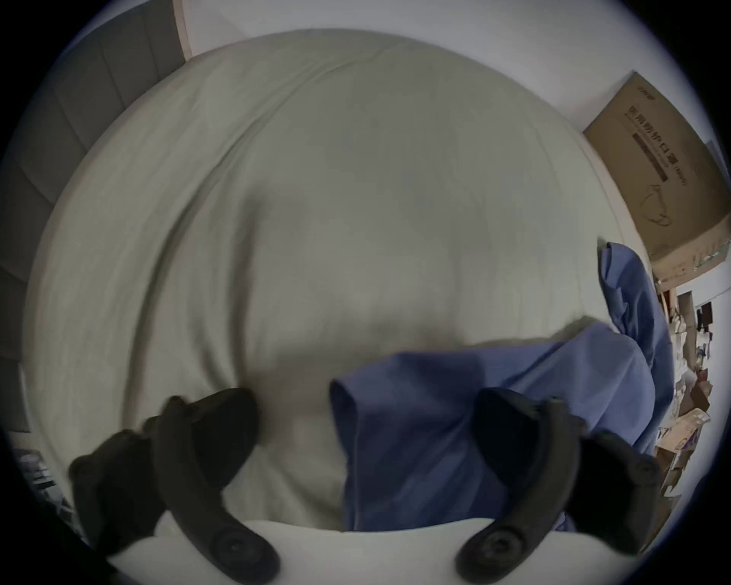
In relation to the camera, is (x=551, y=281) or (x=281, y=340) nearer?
(x=281, y=340)

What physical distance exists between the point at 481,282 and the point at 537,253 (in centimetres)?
5.1

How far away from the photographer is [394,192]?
0.09 meters

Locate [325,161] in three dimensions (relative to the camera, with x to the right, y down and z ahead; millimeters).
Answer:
(-19, -63, 90)

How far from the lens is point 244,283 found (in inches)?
2.78

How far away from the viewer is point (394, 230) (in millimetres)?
84

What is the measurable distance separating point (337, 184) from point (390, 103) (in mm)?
96

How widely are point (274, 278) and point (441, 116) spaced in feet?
0.53

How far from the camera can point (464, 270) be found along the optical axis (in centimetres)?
8.4

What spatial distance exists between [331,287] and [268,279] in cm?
2.3

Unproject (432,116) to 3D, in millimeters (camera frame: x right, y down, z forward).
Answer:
(48, -127, 116)

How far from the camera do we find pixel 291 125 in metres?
0.10

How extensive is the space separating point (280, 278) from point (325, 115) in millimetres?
107

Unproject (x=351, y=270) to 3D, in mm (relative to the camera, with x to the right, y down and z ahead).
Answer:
(-5, -8, 77)

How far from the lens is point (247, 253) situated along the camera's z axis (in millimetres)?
74

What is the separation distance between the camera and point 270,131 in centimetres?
9.3

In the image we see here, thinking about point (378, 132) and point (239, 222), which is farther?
point (378, 132)

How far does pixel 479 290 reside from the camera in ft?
0.27

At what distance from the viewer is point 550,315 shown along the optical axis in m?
0.09

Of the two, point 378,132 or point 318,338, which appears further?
point 378,132
